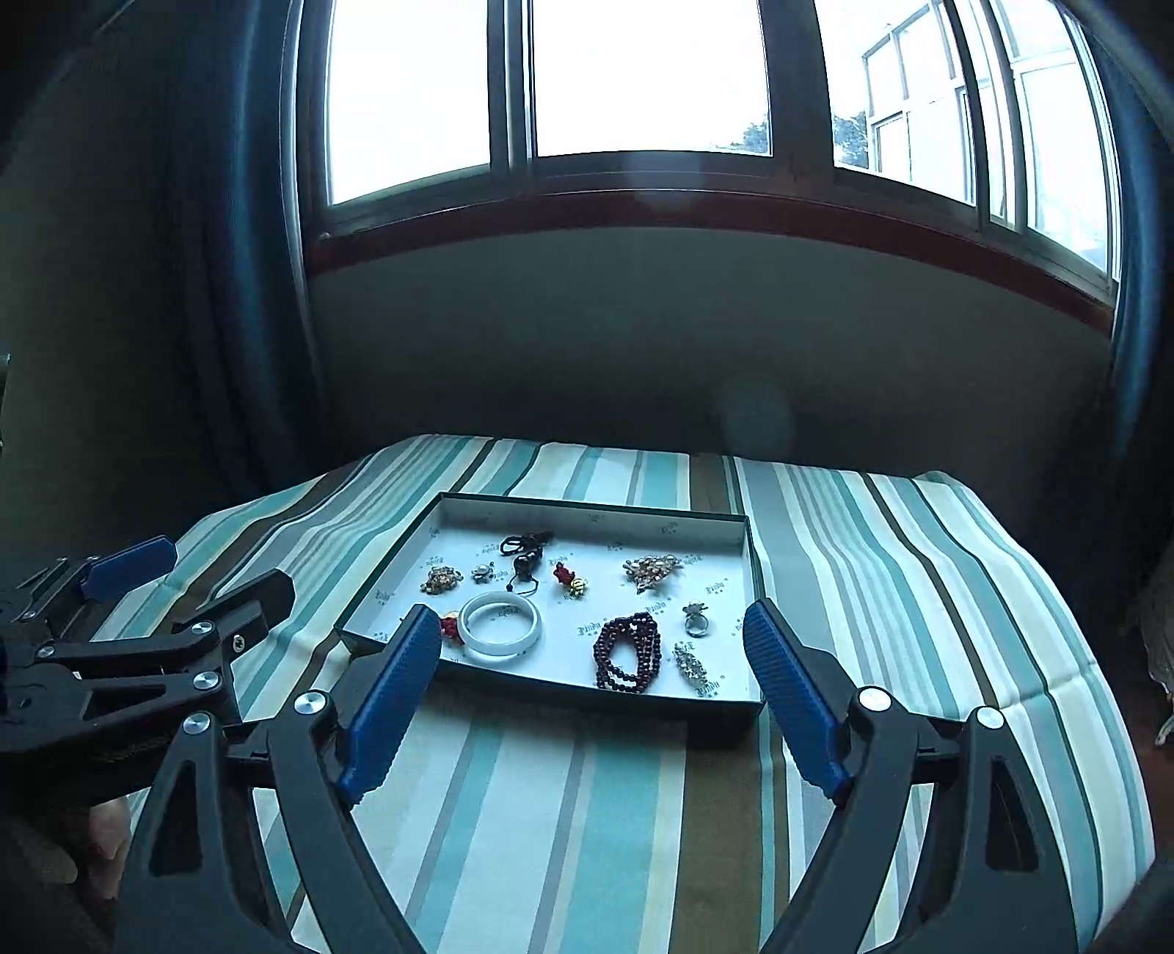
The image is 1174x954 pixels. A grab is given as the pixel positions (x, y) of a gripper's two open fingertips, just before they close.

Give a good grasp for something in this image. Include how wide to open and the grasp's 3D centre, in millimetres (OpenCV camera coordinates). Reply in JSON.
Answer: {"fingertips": [[669, 677], [707, 660]], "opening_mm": 34, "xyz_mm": [72, 134, 314]}

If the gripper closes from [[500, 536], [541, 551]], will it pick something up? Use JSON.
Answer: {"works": false, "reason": "slips"}

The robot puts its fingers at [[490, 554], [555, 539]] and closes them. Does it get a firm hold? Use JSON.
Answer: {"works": true}

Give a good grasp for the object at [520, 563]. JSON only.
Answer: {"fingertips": [[496, 544], [549, 567]]}

